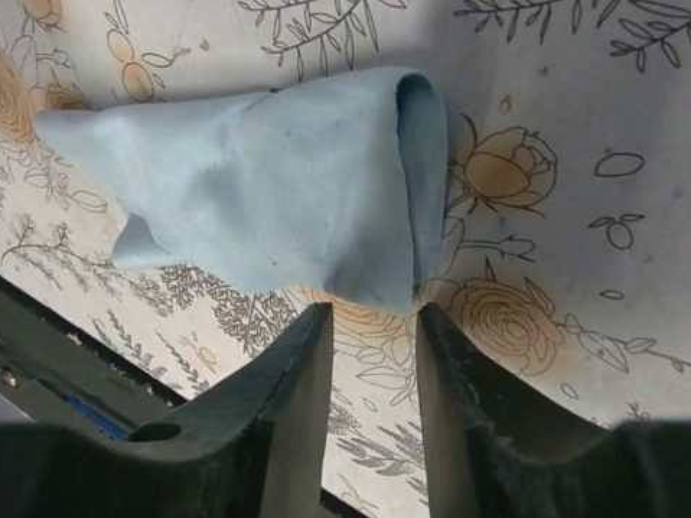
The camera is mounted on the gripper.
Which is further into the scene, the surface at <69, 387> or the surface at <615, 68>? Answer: the surface at <69, 387>
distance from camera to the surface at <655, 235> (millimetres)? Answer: 107 millimetres
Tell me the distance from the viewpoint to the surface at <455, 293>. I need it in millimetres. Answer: 142 millimetres
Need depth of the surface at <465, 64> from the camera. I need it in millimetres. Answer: 111 millimetres
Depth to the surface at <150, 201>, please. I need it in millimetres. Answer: 176 millimetres
